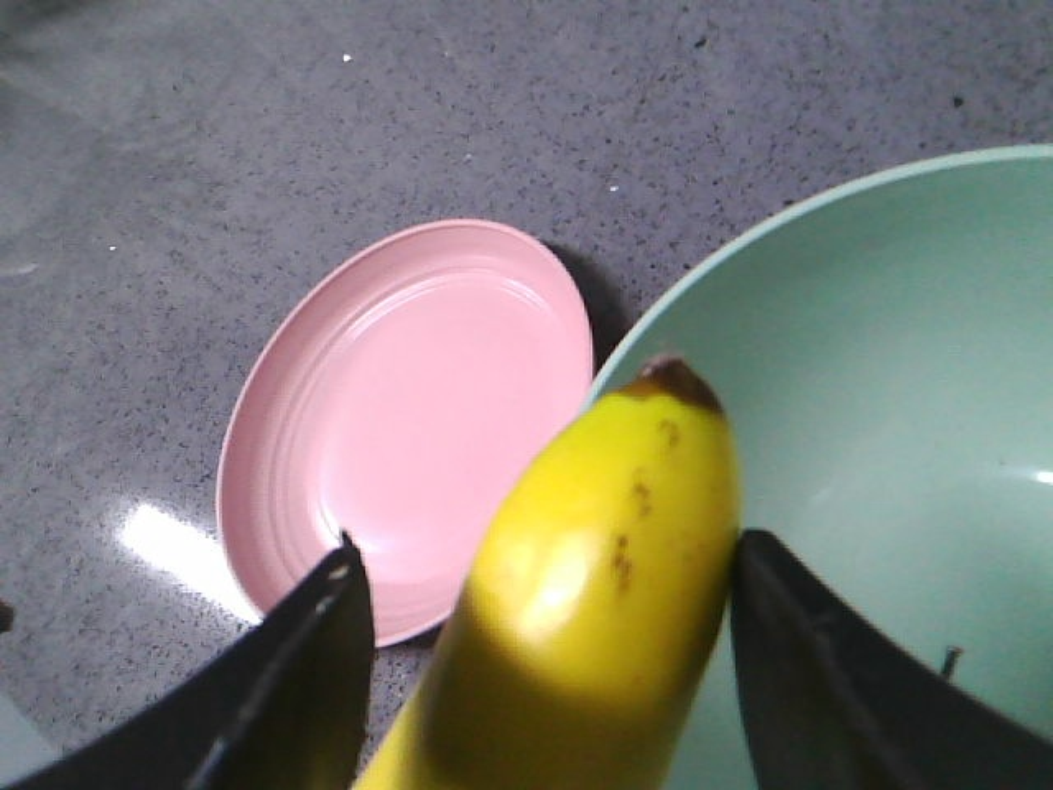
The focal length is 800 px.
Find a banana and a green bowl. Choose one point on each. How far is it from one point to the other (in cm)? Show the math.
Banana: pixel (561, 678), depth ≈ 9.6 cm
Green bowl: pixel (867, 333), depth ≈ 22.6 cm
Gap in the image plane ≈ 10.2 cm
Depth gap = 22.6 - 9.6 = 13.0 cm
Straight-line distance = √(gap in the image plane² + depth gap²) = √(10.2² + 13.0²) = 16.5 cm
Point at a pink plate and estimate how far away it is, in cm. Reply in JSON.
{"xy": [415, 382], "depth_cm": 38.0}
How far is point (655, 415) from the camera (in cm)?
10.6
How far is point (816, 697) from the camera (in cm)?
7.7
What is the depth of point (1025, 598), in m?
0.22
